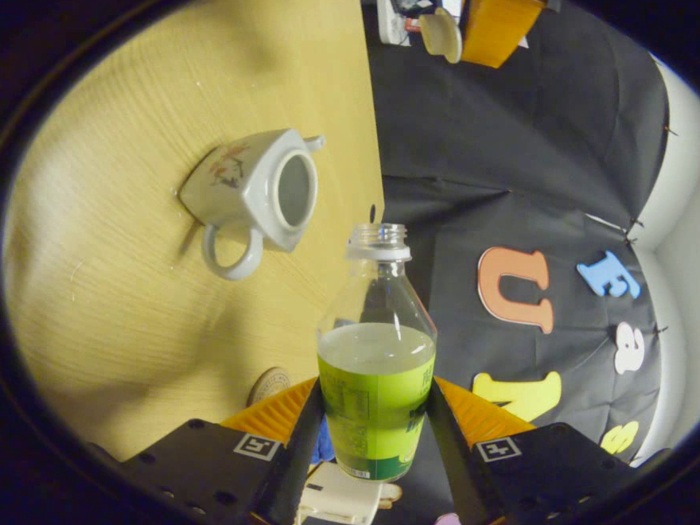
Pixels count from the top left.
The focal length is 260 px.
> What's the distance from my viewpoint to the point at x=278, y=311 (cm)?
27.8cm
> What's the distance from my viewpoint to the point at x=556, y=209 (cm)?
78.7cm
> What's the distance from my viewpoint to the point at x=507, y=375 (cm)?
51.8cm
> What's the distance from my viewpoint to the point at x=302, y=372 (cm)?
33.9cm
> What's the distance from my viewpoint to the point at x=437, y=285 (cm)?
72.2cm
> What's the distance from my viewpoint to the point at x=457, y=278 (cm)?
73.3cm
> Taking 70cm as the threshold, is the point at x=420, y=157 beyond it from the camera?
yes
